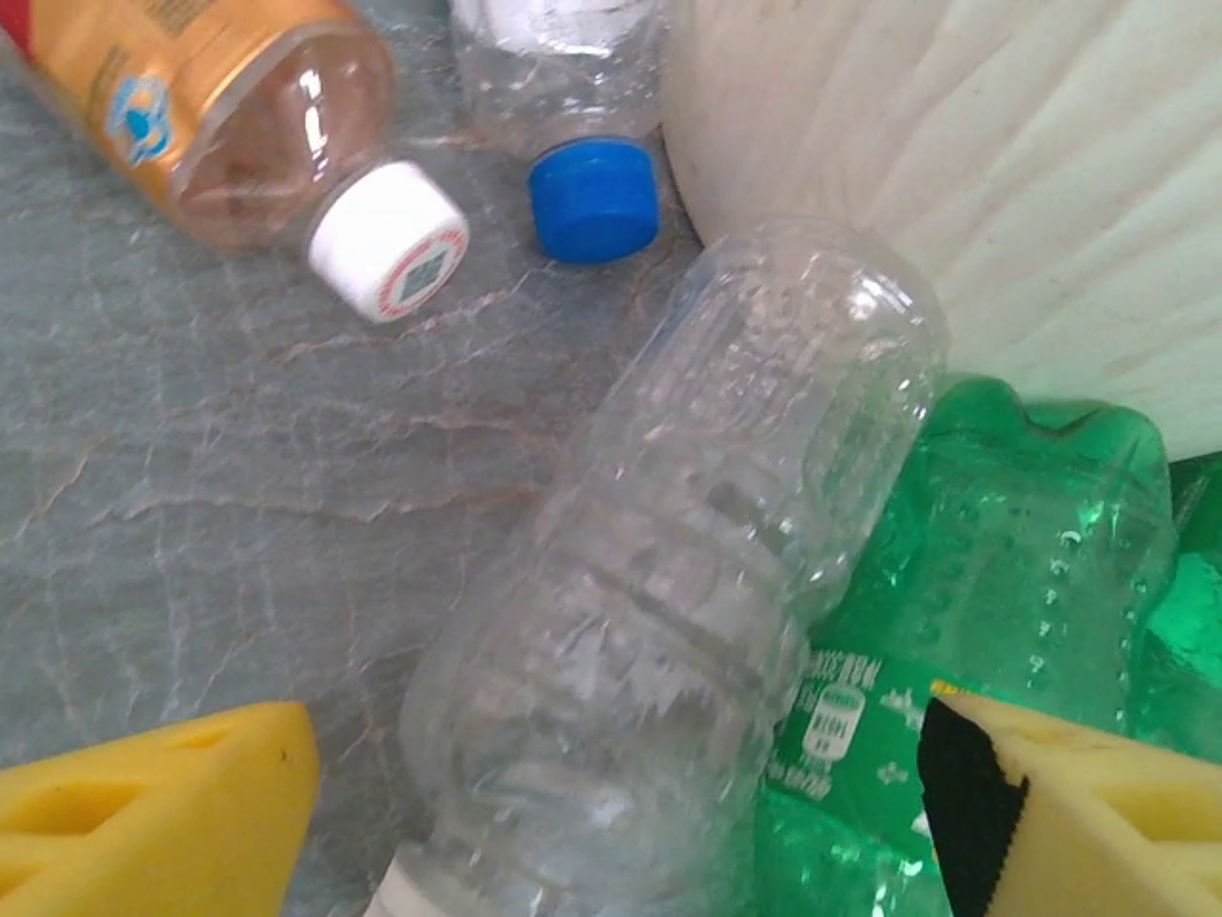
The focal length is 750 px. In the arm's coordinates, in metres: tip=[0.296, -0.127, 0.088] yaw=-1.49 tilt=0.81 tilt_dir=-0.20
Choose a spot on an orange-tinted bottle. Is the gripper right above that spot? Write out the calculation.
Orange-tinted bottle: pixel (239, 109)
Spot straight below the gripper: (561, 731)
Gap right in the image ≈ -0.062 m
Gap up in the image ≈ 0.108 m
Image right, in the arm's axes = (cos(yaw), sin(yaw)) = (cos(-1.49), sin(-1.49)) = (0.081, -0.997)
Image up, in the arm's axes = (-sin(yaw), cos(yaw)) = (0.997, 0.081)
Move = gap right × image right + gap up × image up = -0.062 × (0.081, -0.997) + 0.108 × (0.997, 0.081) = (0.103, 0.071) m
Goal = tip + move = (0.296, -0.127) + (0.103, 0.071) = (0.399, -0.056) m
Length of the move = √(0.103² + 0.071²) = 0.125 m
Lined up (within 0.02 m)? 0.125 ≥ 0.02, so no
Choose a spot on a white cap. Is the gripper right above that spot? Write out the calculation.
White cap: pixel (388, 243)
Spot straight below the gripper: (561, 731)
Gap right in the image ≈ -0.034 m
Gap up in the image ≈ 0.089 m
Image right, in the arm's axes = (cos(yaw), sin(yaw)) = (cos(-1.49), sin(-1.49)) = (0.081, -0.997)
Image up, in the arm's axes = (-sin(yaw), cos(yaw)) = (0.997, 0.081)
Move = gap right × image right + gap up × image up = -0.034 × (0.081, -0.997) + 0.089 × (0.997, 0.081) = (0.086, 0.041) m
Goal = tip + move = (0.296, -0.127) + (0.086, 0.041) = (0.382, -0.086) m
Length of the move = √(0.086² + 0.041²) = 0.095 m
Lined up (within 0.02 m)? 0.095 ≥ 0.02, so no
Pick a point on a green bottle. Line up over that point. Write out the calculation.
Green bottle: pixel (1012, 574)
Spot straight below the gripper: (561, 731)
Gap right in the image ≈ 0.082 m
Gap up in the image ≈ 0.026 m
Image right, in the arm's axes = (cos(yaw), sin(yaw)) = (cos(-1.49), sin(-1.49)) = (0.081, -0.997)
Image up, in the arm's axes = (-sin(yaw), cos(yaw)) = (0.997, 0.081)
Move = gap right × image right + gap up × image up = 0.082 × (0.081, -0.997) + 0.026 × (0.997, 0.081) = (0.033, -0.080) m
Goal = tip + move = (0.296, -0.127) + (0.033, -0.080) = (0.329, -0.207) m
Length of the move = √(0.033² + (-0.080)²) = 0.087 m
Already lined up (within 0.02 m)? 0.087 ≥ 0.02, so no
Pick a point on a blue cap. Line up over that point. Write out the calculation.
Blue cap: pixel (596, 205)
Spot straight below the gripper: (561, 731)
Gap right in the image ≈ 0.009 m
Gap up in the image ≈ 0.111 m
Image right, in the arm's axes = (cos(yaw), sin(yaw)) = (cos(-1.49), sin(-1.49)) = (0.081, -0.997)
Image up, in the arm's axes = (-sin(yaw), cos(yaw)) = (0.997, 0.081)
Move = gap right × image right + gap up × image up = 0.009 × (0.081, -0.997) + 0.111 × (0.997, 0.081) = (0.111, 0.000) m
Goal = tip + move = (0.296, -0.127) + (0.111, 0.000) = (0.407, -0.127) m
Length of the move = √(0.111² + 0.000²) = 0.111 m
Already lined up (within 0.02 m)? 0.111 ≥ 0.02, so no
